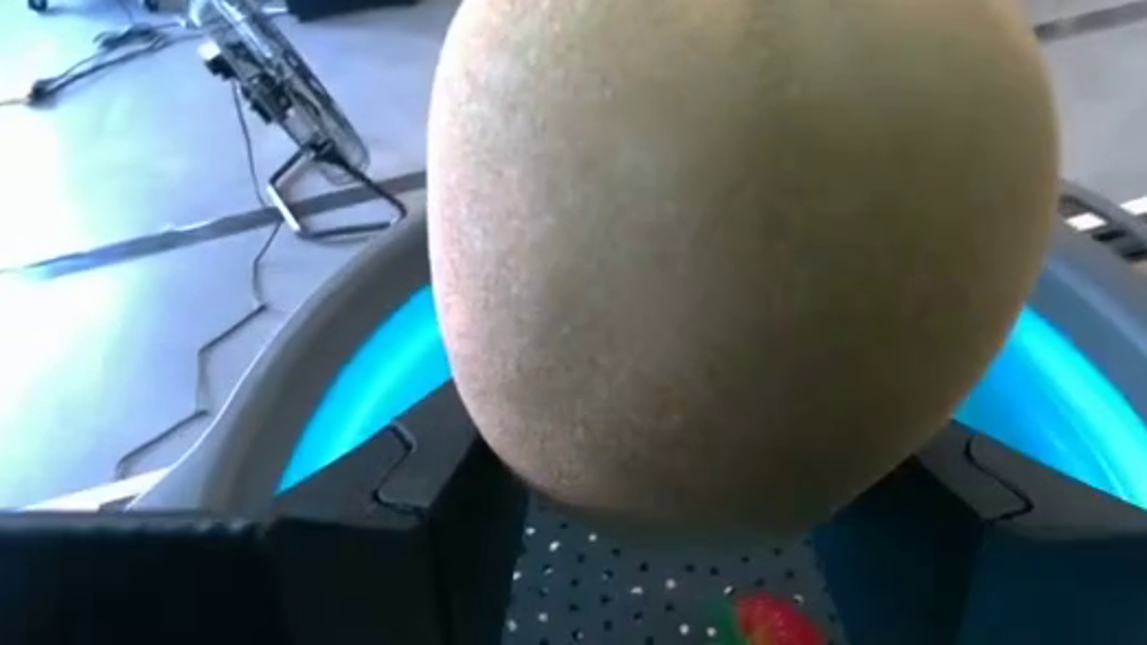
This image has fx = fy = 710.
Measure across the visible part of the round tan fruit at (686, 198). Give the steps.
True size ≈ 5.7 cm
Edges: (428, 198), (1055, 198)
Apparent size = 1055 − 428 = 627 px
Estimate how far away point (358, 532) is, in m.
0.05
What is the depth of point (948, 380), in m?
0.06
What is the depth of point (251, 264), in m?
1.69
